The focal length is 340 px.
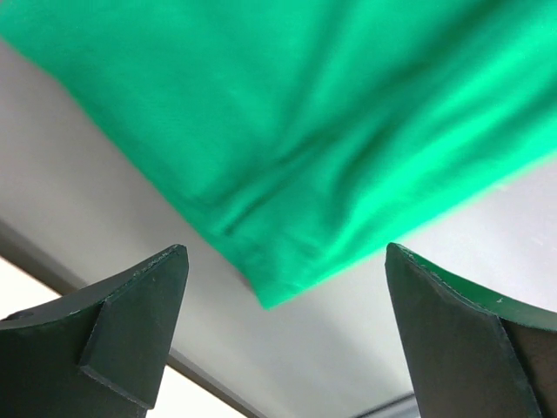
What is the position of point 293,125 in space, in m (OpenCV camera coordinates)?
(0.005, -0.042, 0.169)

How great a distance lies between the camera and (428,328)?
103mm

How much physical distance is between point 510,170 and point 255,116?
0.137 m

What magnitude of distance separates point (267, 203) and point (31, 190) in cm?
13.1

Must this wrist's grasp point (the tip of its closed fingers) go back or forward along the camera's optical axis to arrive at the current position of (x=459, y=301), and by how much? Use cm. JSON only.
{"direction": "back", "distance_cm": 6.4}

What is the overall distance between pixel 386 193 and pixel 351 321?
10.4cm

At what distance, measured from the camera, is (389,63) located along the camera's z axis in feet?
0.507

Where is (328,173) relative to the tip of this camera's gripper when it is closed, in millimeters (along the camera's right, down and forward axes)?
(23, -38, 31)

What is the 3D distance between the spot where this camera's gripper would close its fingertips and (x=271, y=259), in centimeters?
5.5

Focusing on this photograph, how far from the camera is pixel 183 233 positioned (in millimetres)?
202

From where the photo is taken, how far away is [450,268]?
0.221 meters

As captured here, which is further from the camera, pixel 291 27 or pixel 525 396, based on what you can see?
pixel 291 27

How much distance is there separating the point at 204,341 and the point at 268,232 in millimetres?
110

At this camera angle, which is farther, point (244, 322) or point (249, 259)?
point (244, 322)

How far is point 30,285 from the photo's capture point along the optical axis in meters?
0.190

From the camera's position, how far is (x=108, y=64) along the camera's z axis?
15.3 cm

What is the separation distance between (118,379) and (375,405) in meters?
0.266

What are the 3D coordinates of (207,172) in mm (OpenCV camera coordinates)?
(-40, -19, 180)

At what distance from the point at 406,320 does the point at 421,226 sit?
0.290ft

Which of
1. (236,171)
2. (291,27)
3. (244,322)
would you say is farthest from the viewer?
(244,322)

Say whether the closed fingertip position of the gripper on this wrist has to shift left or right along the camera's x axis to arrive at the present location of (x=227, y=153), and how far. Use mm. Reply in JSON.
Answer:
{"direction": "left", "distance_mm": 29}

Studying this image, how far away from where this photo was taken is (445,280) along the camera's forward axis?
9.9 centimetres

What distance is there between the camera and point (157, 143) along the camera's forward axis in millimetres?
172

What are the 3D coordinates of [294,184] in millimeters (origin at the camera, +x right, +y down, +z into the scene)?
(6, -14, 183)

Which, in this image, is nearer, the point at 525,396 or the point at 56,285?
the point at 525,396

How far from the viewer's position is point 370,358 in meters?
0.261

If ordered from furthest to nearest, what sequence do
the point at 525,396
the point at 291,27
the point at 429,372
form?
1. the point at 291,27
2. the point at 429,372
3. the point at 525,396
